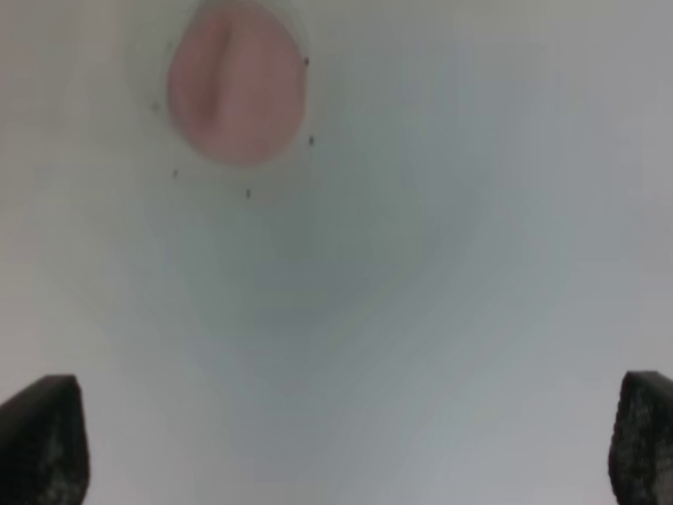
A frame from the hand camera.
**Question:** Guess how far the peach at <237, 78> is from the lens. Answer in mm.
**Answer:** 319 mm

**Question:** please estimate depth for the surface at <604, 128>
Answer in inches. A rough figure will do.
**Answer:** 13 in

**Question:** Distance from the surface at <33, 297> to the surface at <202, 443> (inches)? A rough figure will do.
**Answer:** 4 in

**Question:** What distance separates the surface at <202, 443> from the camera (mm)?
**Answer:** 310 mm

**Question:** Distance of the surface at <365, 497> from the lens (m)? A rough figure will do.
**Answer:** 0.31 m

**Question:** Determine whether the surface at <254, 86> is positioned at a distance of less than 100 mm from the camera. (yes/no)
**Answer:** No

